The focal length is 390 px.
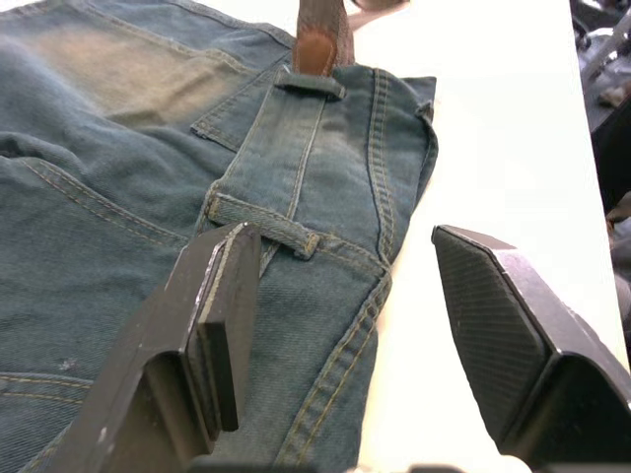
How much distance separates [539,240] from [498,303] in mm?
208

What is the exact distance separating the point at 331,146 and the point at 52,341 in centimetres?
19.7

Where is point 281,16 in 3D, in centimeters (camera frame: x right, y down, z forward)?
(-3.2, -21.3, 37.4)

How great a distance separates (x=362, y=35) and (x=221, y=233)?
0.352 meters

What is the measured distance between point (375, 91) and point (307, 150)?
0.080 m

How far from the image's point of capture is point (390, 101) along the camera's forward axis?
0.297m

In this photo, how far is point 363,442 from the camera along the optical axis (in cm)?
16.4

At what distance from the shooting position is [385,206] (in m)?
0.242

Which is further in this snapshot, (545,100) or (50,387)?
(545,100)

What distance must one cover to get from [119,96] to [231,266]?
0.272 metres

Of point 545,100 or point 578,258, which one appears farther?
point 545,100

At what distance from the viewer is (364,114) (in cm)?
29.2

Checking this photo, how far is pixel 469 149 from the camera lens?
0.943ft

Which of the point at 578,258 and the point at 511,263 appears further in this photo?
the point at 578,258

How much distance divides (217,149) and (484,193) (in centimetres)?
18.2

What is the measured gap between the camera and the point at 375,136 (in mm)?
281

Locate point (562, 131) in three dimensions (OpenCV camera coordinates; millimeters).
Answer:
(204, -86, 316)

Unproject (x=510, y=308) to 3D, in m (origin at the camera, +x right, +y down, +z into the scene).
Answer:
(0.032, 0.012, 0.064)

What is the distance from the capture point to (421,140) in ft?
0.927

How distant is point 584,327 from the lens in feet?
0.194

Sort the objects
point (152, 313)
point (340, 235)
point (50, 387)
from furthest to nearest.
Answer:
1. point (340, 235)
2. point (50, 387)
3. point (152, 313)

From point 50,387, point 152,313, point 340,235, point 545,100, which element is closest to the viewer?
point 152,313

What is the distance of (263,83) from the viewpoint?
31.1cm
